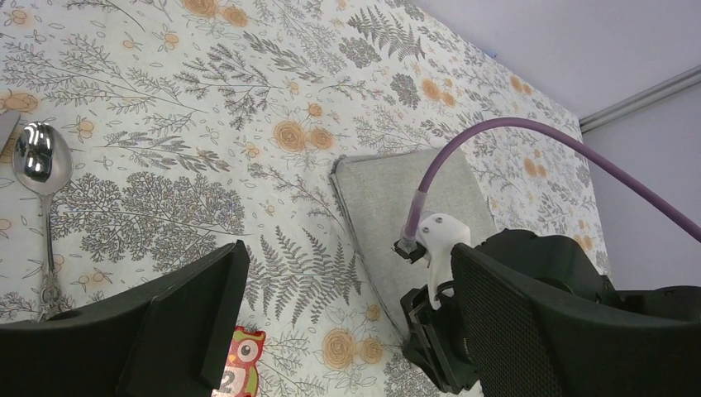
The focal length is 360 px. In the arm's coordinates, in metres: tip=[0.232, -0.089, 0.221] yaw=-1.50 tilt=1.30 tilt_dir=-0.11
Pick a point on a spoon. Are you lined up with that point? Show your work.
Spoon: pixel (42, 161)
Going straight down, the gripper lands at: (223, 296)
Error right in the image ≈ -0.149 m
Error up in the image ≈ 0.089 m
Image right, in the arm's axes = (cos(yaw), sin(yaw)) = (cos(-1.50), sin(-1.50)) = (0.071, -0.997)
Image up, in the arm's axes = (-sin(yaw), cos(yaw)) = (0.997, 0.071)
Move = error right × image right + error up × image up = -0.149 × (0.071, -0.997) + 0.089 × (0.997, 0.071) = (0.078, 0.155) m
Target = tip + move = (0.232, -0.089) + (0.078, 0.155) = (0.310, 0.066) m
Length of the move = √(0.078² + 0.155²) = 0.174 m
Lined up (within 0.02 m)? 0.174 ≥ 0.02, so no
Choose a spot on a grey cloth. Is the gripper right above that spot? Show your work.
Grey cloth: pixel (375, 181)
Going straight down, the gripper lands at: (223, 296)
Error right in the image ≈ 0.170 m
Error up in the image ≈ 0.153 m
Image right, in the arm's axes = (cos(yaw), sin(yaw)) = (cos(-1.50), sin(-1.50)) = (0.071, -0.997)
Image up, in the arm's axes = (-sin(yaw), cos(yaw)) = (0.997, 0.071)
Move = error right × image right + error up × image up = 0.170 × (0.071, -0.997) + 0.153 × (0.997, 0.071) = (0.165, -0.159) m
Target = tip + move = (0.232, -0.089) + (0.165, -0.159) = (0.397, -0.248) m
Length of the move = √(0.165² + (-0.159)²) = 0.229 m
Lined up (within 0.02 m)? 0.229 ≥ 0.02, so no
